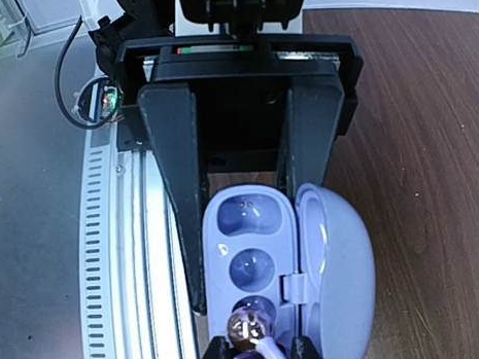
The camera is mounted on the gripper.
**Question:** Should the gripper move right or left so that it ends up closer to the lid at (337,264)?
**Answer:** Right.

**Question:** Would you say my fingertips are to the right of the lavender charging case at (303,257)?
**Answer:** No.

